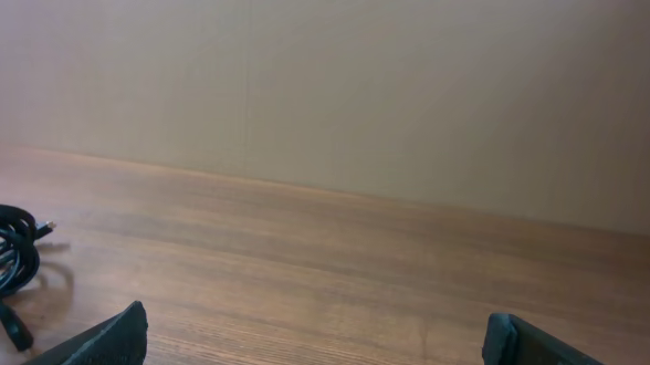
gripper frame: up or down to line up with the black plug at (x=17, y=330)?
down
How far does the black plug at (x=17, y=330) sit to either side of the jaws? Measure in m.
0.244 m to the left
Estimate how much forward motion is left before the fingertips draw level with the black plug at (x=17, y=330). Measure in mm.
140 mm
